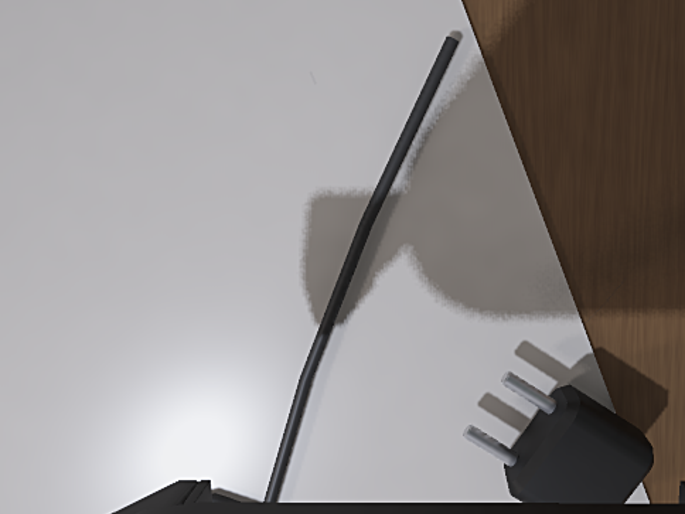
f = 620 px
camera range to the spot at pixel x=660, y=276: 16.8 centimeters
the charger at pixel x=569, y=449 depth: 15.8 centimeters
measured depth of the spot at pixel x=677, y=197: 16.3 centimeters
